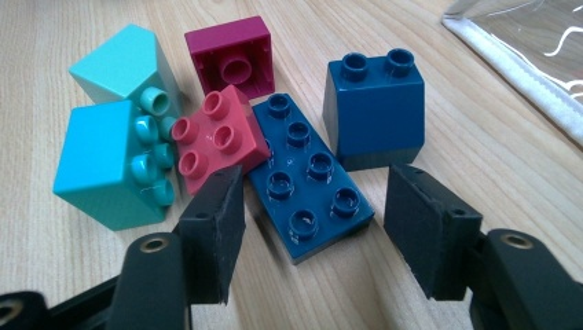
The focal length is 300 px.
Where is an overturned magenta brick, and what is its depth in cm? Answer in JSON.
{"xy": [234, 55], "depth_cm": 12.0}
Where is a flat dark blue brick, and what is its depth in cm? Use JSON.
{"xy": [303, 176], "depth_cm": 10.6}
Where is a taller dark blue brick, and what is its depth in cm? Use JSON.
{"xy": [374, 109], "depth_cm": 10.5}
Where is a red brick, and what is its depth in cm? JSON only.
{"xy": [212, 140], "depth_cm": 10.2}
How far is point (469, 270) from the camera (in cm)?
6.4
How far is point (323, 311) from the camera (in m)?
0.093
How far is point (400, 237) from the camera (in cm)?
8.3
